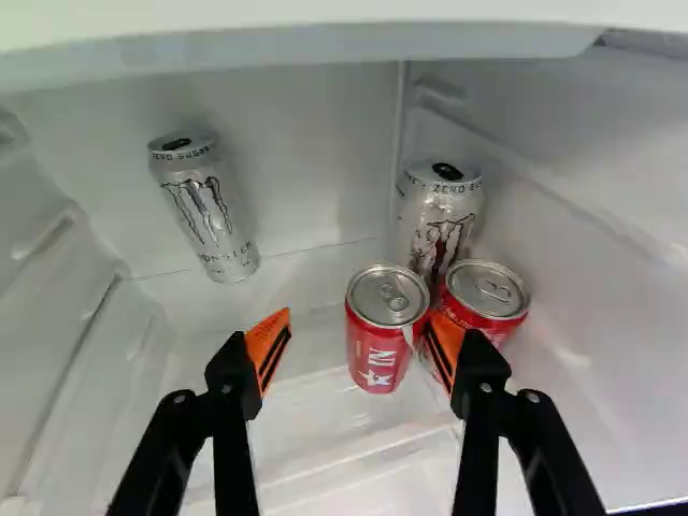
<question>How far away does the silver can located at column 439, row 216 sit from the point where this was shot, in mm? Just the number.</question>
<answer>179</answer>
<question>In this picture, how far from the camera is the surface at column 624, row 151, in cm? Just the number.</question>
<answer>11.7</answer>
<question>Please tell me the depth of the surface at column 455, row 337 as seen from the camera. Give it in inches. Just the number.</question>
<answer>5.8</answer>
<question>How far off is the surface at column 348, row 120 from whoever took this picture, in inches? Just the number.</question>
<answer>11.1</answer>
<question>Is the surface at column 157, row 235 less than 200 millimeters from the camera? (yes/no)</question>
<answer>no</answer>
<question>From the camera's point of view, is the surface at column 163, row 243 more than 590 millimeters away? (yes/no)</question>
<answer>no</answer>
